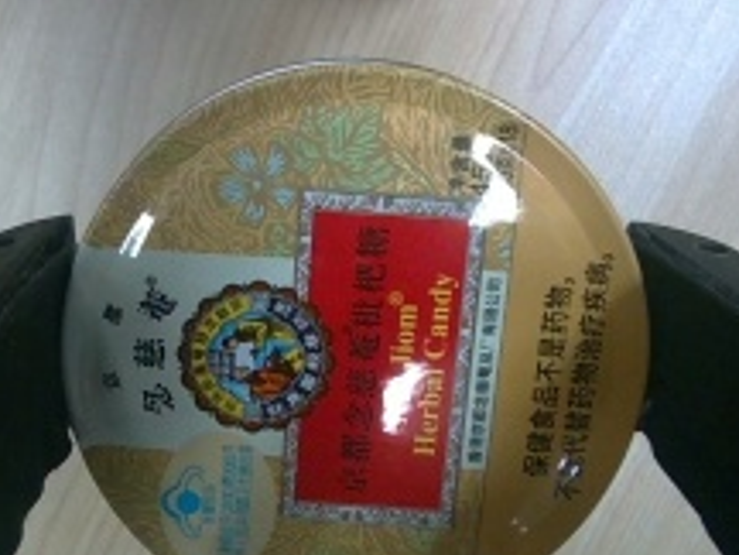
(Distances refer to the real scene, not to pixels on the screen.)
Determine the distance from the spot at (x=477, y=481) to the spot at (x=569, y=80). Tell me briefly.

160 mm

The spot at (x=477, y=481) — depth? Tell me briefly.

Close to 91 mm.

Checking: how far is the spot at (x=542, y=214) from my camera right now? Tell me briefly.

Depth: 85 mm.

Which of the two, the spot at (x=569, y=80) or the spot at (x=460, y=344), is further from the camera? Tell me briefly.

The spot at (x=569, y=80), by depth.

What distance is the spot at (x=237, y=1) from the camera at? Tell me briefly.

Somewhere near 214 mm.

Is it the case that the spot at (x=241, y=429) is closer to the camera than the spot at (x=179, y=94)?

Yep.

